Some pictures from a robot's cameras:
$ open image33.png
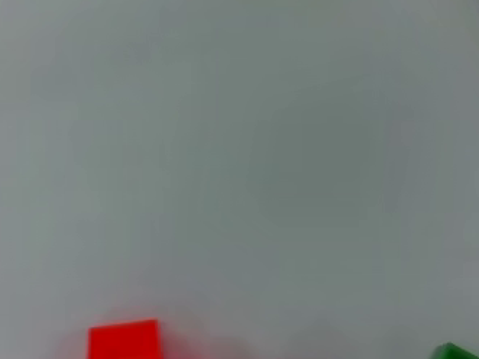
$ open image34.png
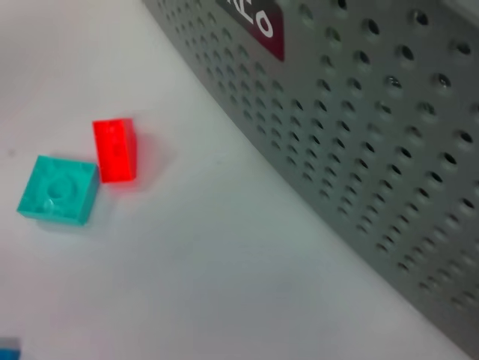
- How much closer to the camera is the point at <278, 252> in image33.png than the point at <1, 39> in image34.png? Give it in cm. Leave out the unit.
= 8.4
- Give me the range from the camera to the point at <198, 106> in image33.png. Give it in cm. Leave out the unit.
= 21.1
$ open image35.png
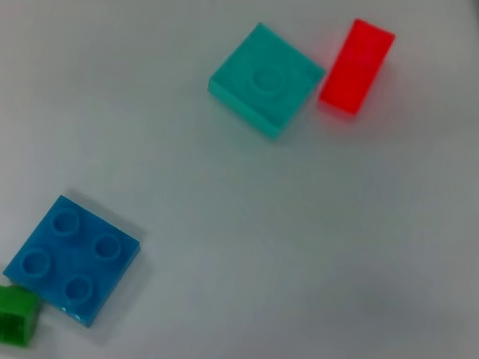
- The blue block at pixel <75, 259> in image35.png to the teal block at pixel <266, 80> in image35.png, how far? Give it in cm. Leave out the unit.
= 9.1
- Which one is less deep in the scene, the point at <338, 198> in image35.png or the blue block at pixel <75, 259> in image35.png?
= blue block at pixel <75, 259> in image35.png
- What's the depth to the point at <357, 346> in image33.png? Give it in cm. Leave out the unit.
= 19.8
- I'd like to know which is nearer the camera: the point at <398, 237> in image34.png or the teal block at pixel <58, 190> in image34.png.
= point at <398, 237> in image34.png
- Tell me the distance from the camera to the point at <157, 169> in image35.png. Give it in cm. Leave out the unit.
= 21.8
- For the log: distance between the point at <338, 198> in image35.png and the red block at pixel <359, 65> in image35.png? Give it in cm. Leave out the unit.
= 4.8
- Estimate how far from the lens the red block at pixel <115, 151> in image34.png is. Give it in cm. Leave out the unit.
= 22.7
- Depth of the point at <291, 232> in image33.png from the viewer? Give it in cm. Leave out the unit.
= 20.4
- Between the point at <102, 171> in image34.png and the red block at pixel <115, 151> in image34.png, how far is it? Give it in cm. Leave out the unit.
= 1.2
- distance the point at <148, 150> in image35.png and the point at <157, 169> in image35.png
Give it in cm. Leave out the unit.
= 0.8
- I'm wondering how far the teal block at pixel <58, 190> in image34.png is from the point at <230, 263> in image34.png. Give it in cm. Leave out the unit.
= 9.2
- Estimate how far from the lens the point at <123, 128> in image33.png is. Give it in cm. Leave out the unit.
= 20.8
